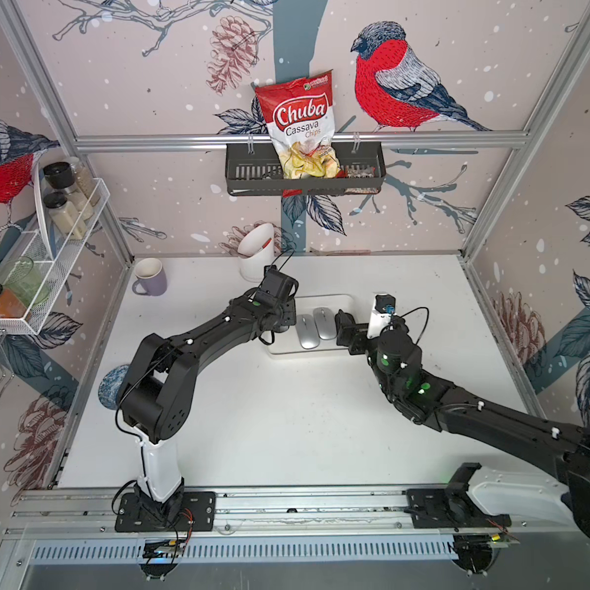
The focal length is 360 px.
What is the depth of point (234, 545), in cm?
70.9
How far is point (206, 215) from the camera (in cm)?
116.3
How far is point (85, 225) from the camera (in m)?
0.834
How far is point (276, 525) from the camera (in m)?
0.732
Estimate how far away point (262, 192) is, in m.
0.920
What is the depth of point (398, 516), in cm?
73.7
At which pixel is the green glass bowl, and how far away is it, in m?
(17, 274), 0.715 m
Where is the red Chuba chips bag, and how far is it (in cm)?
(299, 117), 80.9 cm
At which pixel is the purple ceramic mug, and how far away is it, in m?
(151, 278), 1.036 m
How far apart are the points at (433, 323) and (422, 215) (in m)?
0.370
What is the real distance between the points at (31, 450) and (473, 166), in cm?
135.8
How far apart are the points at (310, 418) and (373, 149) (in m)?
0.707
